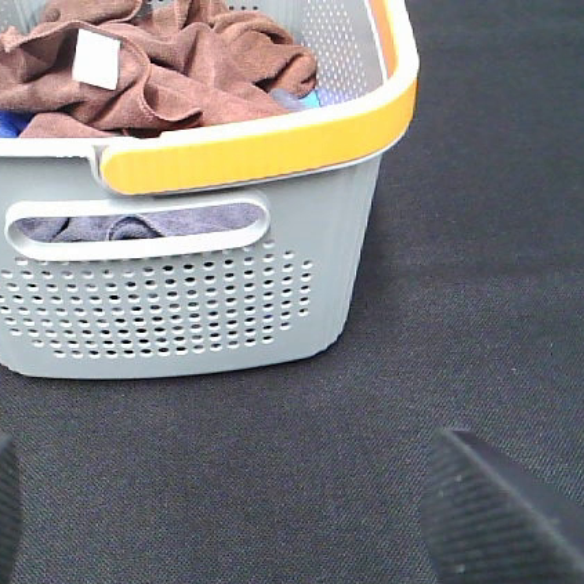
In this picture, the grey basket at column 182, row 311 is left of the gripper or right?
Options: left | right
left
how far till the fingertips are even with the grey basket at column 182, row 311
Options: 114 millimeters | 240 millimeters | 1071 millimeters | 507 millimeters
240 millimeters
